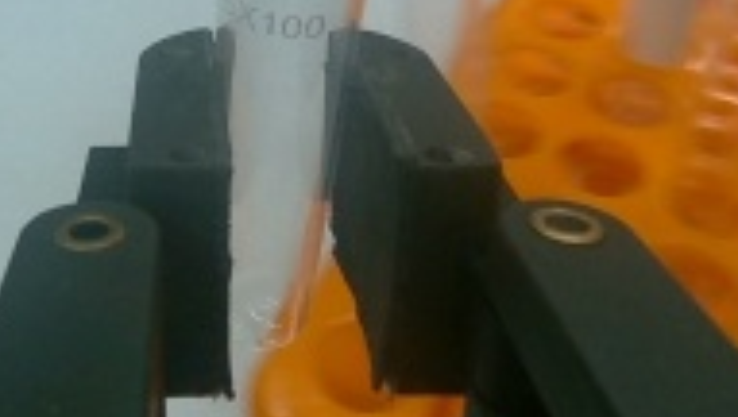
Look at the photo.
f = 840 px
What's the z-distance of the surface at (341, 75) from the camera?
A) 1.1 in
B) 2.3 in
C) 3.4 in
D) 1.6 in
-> C
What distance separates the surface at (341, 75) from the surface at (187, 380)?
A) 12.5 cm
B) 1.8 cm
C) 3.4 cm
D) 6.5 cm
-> C
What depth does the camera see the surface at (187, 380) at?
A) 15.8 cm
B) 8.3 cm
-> B
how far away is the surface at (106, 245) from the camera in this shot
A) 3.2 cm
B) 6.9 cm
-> B
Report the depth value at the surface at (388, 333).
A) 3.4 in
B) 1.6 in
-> A
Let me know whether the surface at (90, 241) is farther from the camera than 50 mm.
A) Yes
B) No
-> A
